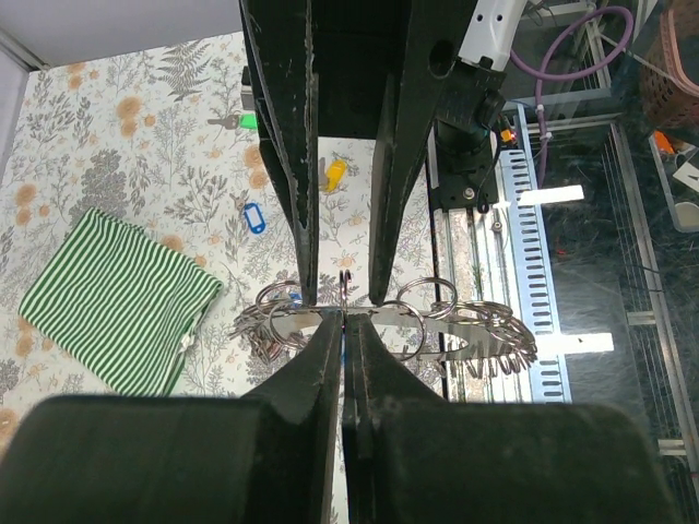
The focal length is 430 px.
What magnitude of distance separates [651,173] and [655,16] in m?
0.412

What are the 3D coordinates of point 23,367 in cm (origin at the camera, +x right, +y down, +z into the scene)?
(-46.7, 14.2, 59.6)

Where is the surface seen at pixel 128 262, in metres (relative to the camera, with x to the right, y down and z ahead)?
(-0.317, -0.007, 0.598)

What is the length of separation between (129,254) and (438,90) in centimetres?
58.8

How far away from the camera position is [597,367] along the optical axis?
0.454 m

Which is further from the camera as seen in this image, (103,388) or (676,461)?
(103,388)

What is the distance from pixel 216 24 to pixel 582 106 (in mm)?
606

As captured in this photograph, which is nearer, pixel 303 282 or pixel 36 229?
pixel 303 282

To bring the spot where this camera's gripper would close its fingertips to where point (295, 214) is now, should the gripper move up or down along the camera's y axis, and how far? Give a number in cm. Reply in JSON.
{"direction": "up", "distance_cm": 3.5}

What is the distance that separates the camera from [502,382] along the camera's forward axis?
0.469m

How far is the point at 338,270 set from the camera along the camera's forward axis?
1.791ft

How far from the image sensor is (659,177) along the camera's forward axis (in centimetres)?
50.4

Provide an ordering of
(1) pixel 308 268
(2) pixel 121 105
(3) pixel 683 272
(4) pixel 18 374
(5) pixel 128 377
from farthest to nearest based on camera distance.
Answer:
(2) pixel 121 105 → (4) pixel 18 374 → (5) pixel 128 377 → (3) pixel 683 272 → (1) pixel 308 268

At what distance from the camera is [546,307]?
19.00 inches

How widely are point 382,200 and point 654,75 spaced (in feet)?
2.771

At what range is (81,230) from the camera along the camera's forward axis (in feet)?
2.037

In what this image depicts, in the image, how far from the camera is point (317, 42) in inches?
5.67

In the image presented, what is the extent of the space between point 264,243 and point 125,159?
296 millimetres

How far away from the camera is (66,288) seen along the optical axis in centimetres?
60.5

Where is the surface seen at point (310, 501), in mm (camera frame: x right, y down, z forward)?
(-6, 34, 61)

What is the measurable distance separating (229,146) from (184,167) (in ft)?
0.255

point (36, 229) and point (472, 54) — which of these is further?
point (36, 229)

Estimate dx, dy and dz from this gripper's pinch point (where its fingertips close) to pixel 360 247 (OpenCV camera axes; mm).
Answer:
(15, -45, 399)

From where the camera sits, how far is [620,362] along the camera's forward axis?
45.1 centimetres

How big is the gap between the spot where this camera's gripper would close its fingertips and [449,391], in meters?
0.368

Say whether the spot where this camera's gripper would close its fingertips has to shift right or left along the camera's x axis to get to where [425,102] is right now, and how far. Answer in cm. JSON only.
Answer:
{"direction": "right", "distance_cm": 2.5}

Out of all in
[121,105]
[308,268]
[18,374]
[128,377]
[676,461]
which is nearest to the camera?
[308,268]
